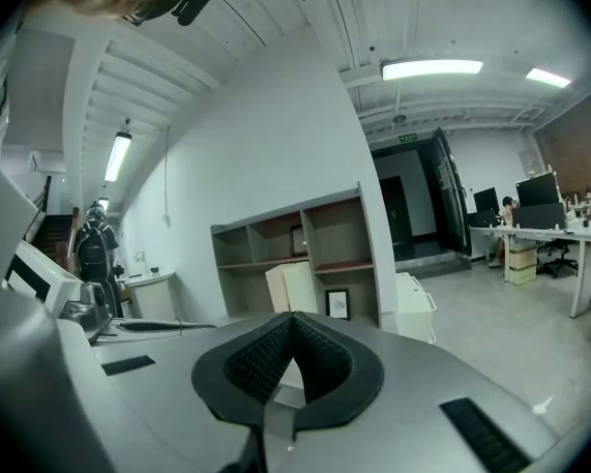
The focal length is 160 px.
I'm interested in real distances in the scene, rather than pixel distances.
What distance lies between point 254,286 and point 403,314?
0.974 metres

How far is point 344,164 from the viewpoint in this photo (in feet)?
2.254

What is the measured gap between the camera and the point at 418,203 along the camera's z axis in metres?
3.748

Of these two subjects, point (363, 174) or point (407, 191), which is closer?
point (363, 174)

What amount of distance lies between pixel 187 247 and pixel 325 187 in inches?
49.77

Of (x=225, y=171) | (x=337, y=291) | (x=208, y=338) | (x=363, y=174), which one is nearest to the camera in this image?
(x=208, y=338)

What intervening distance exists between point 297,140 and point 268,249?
24.98 inches

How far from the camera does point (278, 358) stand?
87 mm

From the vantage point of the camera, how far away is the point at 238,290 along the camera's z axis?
0.987 meters

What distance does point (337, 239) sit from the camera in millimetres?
724

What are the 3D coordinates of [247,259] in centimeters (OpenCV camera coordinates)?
(-29.6, 14.2, 94.7)

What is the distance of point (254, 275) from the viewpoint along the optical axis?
3.063 ft

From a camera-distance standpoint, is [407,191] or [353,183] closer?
[353,183]

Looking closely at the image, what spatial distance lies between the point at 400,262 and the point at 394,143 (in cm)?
234.8

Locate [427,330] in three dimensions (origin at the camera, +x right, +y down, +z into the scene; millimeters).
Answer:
(876, 633, 761)

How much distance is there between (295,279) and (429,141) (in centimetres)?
379.0

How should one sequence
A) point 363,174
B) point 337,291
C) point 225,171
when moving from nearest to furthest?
point 363,174
point 337,291
point 225,171

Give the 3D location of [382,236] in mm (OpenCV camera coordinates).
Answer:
(388, 1, 645)

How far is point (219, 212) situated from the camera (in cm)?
103.3

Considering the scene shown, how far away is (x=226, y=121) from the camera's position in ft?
3.220

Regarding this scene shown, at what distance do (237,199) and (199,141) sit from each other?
78.5 centimetres

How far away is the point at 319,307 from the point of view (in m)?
0.678
